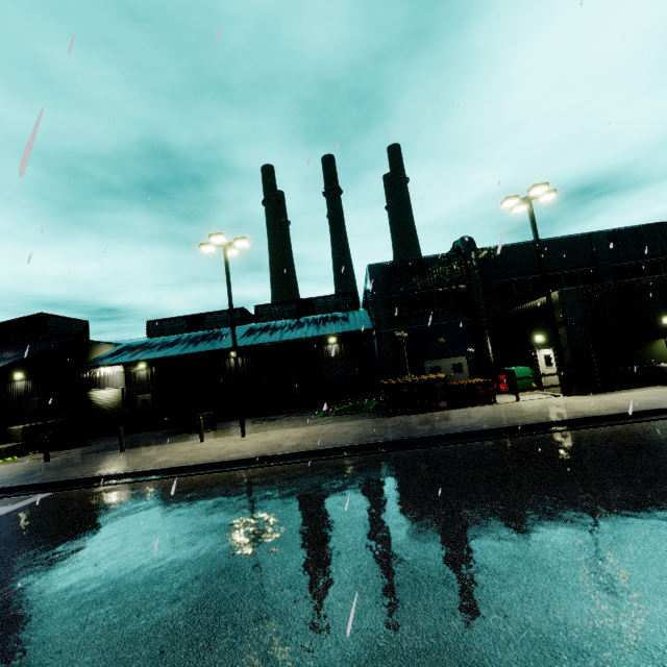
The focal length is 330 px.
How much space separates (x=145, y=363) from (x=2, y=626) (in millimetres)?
31356

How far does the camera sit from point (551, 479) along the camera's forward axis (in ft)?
23.0

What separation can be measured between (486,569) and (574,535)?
1.63 meters

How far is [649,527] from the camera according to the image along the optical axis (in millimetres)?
4859

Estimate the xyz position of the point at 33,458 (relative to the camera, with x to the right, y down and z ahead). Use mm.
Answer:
(-17534, 7288, 19516)

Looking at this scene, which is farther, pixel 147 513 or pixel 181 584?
pixel 147 513

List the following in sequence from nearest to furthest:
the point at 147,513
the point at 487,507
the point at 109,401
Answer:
the point at 487,507
the point at 147,513
the point at 109,401

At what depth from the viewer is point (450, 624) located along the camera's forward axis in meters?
3.58

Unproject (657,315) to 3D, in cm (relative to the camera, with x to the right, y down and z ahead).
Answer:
(1509, -85, 1555)

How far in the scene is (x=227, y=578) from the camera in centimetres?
497

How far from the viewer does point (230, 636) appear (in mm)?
3828

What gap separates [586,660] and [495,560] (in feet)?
5.25

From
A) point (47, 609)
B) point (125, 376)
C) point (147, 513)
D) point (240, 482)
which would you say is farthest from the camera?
point (125, 376)

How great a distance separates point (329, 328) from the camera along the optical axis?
27109mm

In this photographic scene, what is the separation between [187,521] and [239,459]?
4.20 metres

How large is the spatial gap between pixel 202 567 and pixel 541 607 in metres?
4.78

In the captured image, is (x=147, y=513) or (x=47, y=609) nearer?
(x=47, y=609)

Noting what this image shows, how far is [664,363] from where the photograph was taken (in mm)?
15344

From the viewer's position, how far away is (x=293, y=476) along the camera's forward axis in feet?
31.5

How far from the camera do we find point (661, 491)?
5902 mm

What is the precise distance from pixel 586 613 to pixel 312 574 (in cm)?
327

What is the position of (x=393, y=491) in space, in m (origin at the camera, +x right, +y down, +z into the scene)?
(1.35, 3.56, 7.53)
